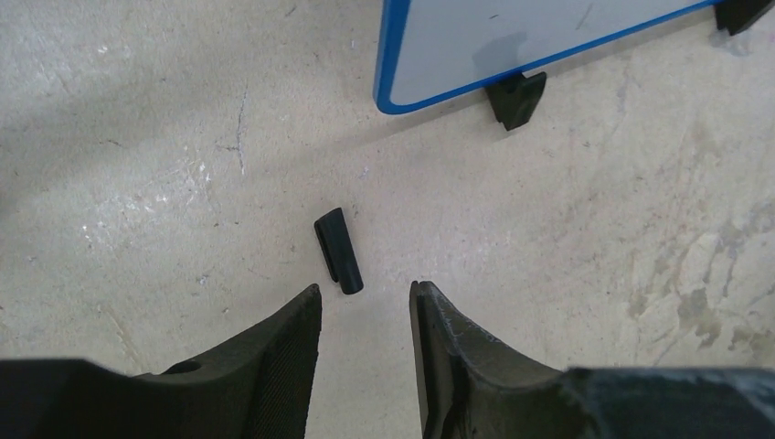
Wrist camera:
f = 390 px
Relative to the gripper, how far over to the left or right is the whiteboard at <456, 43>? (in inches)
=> About 1.1in to the right, I think.
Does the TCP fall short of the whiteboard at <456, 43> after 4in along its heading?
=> nope
